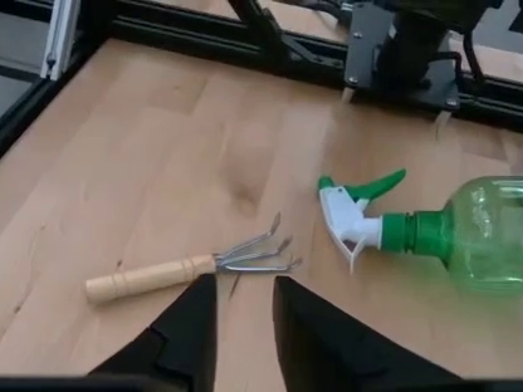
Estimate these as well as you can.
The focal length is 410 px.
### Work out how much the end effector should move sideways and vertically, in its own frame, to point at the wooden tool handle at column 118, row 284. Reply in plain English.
It's 73 mm left and 81 mm down in the gripper's frame.

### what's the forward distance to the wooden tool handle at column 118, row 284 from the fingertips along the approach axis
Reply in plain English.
152 mm.

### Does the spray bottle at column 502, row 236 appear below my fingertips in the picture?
No.

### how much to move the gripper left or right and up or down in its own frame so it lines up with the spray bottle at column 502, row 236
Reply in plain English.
Aligning the claw with the spray bottle at column 502, row 236 in the gripper's frame takes 188 mm right and 49 mm down.

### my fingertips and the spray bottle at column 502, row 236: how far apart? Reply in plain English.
Roughly 251 mm.

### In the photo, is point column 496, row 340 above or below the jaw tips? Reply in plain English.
In the photo, point column 496, row 340 is below the jaw tips.

